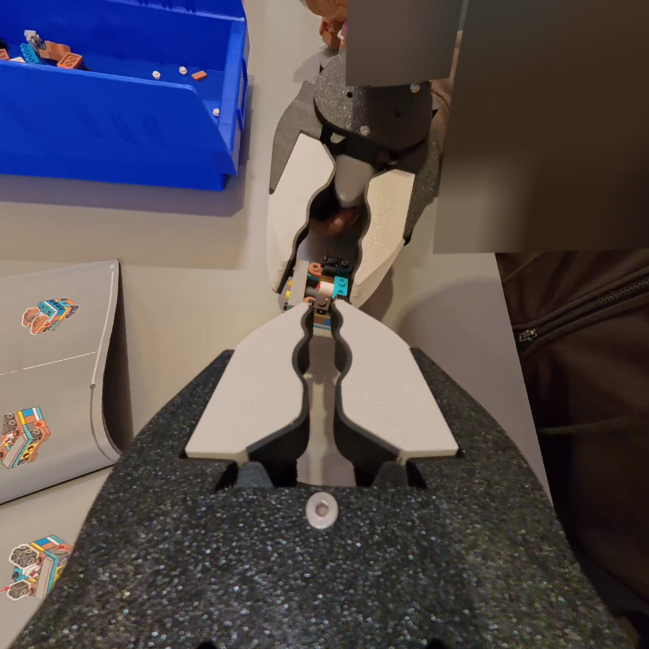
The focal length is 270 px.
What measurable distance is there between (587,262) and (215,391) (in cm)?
28.2

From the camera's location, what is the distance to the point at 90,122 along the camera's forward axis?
0.207 meters

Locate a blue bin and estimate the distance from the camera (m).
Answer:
[123,133], 0.216 m

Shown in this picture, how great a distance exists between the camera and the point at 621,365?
0.609ft

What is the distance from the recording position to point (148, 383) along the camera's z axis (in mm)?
214

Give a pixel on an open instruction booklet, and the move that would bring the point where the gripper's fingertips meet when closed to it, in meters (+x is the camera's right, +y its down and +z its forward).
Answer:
(52, 368), offset (-0.183, 0.039, 0.040)

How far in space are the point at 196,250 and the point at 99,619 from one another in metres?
0.262

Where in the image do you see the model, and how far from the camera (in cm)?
[326, 277], 16.2 cm

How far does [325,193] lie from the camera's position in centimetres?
16.6

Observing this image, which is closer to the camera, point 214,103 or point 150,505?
point 150,505

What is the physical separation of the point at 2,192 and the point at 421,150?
36.5cm

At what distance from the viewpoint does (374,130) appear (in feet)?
0.522

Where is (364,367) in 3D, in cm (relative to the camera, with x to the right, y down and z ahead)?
(1.3, 1.4, 8.7)

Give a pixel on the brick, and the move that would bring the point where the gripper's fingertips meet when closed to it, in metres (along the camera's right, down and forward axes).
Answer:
[321,302], offset (-0.001, -0.003, 0.007)

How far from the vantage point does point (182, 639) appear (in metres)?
0.037

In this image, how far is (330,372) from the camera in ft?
0.775

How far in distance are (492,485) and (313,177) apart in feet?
0.532

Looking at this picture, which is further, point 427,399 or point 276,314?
point 276,314

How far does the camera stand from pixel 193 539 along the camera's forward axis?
0.046 metres

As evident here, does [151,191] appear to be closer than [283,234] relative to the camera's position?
No

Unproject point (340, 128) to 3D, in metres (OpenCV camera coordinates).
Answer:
(0.009, -0.113, 0.157)
